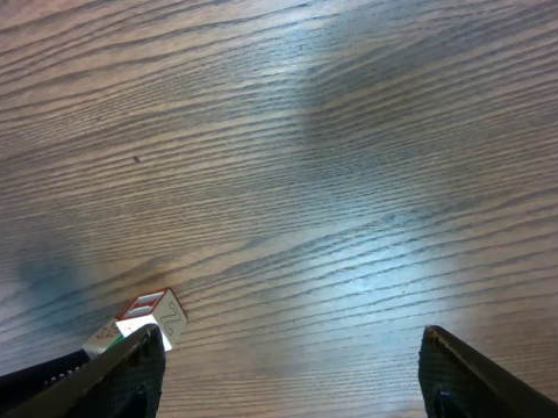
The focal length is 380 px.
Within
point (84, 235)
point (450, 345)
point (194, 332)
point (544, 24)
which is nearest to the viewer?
point (450, 345)

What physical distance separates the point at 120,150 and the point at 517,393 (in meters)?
0.230

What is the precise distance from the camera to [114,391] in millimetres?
71

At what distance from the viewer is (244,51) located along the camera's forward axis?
19.5 cm

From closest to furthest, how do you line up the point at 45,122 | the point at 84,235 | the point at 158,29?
the point at 158,29 < the point at 45,122 < the point at 84,235

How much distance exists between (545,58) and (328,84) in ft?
0.336

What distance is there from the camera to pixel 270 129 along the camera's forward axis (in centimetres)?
21.0

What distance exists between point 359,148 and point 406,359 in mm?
157

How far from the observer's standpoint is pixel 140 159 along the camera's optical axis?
233 millimetres

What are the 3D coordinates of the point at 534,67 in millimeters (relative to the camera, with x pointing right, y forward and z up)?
(121, 174, 67)

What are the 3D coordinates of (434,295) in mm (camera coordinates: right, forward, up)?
(99, 236, -55)

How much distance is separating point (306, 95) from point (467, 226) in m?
0.118

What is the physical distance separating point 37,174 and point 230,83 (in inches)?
5.86

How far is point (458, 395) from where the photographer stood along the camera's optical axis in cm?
7.3

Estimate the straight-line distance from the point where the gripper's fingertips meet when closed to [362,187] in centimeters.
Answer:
13.6

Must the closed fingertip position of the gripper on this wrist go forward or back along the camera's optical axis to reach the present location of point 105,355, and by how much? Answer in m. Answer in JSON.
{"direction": "back", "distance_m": 0.019}

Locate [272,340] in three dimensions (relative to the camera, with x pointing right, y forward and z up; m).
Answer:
(-0.004, 0.276, -0.097)

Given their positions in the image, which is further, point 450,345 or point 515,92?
point 515,92

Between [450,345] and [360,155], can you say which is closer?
[450,345]

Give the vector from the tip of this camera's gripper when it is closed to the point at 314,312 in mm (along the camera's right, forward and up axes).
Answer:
(22, 164, -37)

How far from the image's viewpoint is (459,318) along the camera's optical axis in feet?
0.786

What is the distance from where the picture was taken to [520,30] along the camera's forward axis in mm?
169

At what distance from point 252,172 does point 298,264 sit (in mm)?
67

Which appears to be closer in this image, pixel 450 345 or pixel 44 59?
pixel 450 345

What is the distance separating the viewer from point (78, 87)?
22.1cm

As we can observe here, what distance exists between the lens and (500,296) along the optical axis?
0.228m

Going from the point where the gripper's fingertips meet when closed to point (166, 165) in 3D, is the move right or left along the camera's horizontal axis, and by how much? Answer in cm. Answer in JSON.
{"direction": "left", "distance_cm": 7.1}
